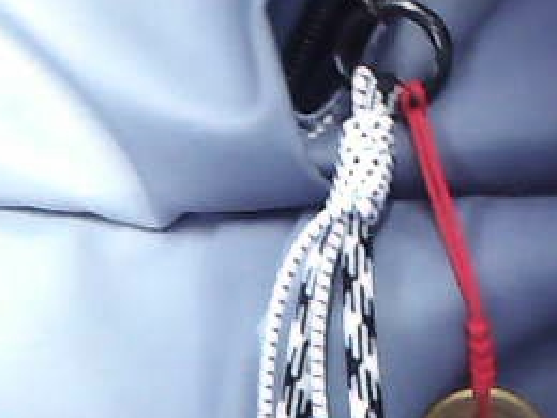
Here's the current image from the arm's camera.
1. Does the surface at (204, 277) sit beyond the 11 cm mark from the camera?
Yes
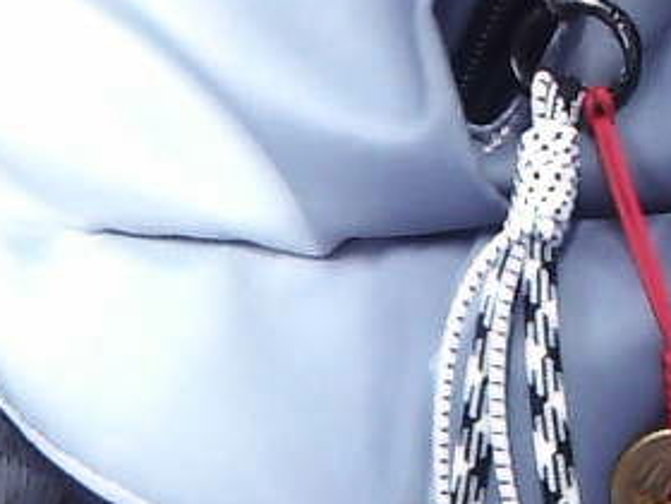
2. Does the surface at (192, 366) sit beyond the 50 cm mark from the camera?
No
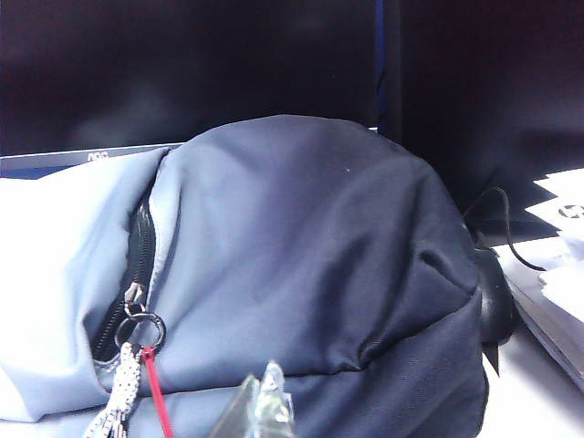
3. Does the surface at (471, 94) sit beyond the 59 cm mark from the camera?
No
